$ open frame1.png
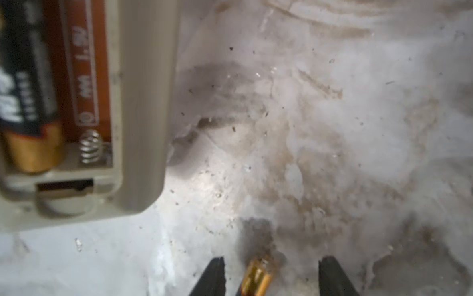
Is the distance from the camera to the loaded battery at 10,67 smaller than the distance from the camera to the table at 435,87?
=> yes
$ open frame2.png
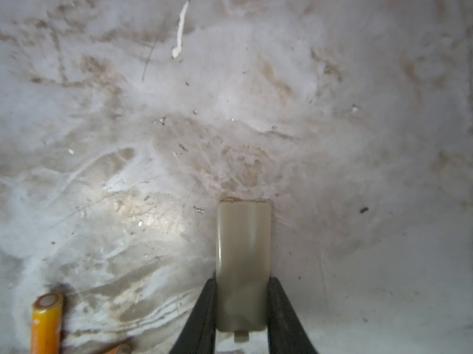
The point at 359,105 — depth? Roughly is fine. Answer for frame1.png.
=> about 96 millimeters
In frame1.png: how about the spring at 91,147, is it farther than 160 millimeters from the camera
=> no
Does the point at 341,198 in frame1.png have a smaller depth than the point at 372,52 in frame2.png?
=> no
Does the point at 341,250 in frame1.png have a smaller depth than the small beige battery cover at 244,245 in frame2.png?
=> no
